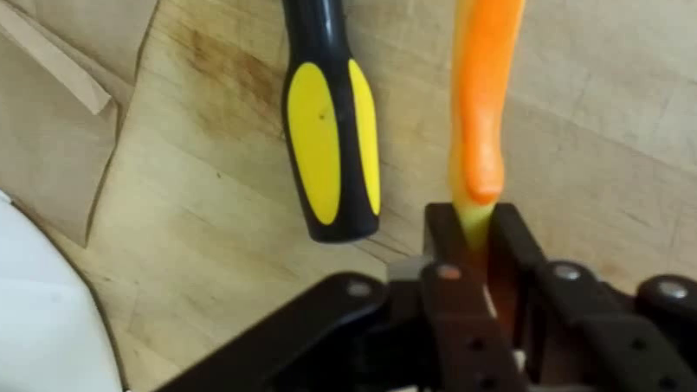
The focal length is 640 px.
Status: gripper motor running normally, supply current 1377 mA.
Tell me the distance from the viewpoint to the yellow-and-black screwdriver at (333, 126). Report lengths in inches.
7.7

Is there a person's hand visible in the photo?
No, there is no hand in view.

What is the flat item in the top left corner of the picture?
Brown paper

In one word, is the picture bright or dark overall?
Bright

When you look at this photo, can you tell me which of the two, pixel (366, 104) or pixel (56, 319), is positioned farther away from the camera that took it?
pixel (56, 319)

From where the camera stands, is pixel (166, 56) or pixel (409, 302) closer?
pixel (409, 302)

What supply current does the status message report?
The reported supply current is 1377 mA.

